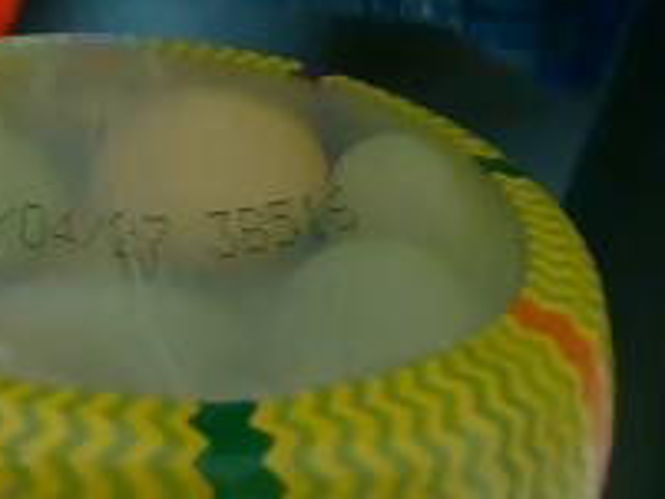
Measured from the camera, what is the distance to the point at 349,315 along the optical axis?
6.6 centimetres

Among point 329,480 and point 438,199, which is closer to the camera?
point 329,480

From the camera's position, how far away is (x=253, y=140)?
8.4 cm

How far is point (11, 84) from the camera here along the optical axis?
0.276 feet

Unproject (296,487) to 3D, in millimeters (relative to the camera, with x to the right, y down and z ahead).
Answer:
(-2, 12, 54)

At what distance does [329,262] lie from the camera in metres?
0.071

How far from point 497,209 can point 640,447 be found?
1.84 inches

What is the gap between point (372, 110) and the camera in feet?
0.304

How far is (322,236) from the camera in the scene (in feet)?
0.243

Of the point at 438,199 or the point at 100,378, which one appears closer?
the point at 100,378

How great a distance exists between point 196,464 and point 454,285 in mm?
25

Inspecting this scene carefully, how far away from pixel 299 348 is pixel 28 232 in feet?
0.065

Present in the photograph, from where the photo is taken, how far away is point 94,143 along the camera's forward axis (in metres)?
0.079

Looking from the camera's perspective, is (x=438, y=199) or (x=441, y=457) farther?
(x=438, y=199)

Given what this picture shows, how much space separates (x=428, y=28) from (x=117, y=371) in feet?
0.275

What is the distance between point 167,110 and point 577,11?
0.224 ft

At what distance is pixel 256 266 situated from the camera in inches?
2.73

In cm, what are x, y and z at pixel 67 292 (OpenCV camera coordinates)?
(-1.6, 0.3, 6.3)

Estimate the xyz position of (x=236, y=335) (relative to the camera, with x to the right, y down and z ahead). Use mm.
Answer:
(-6, 5, 62)

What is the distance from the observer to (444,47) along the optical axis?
0.134 m
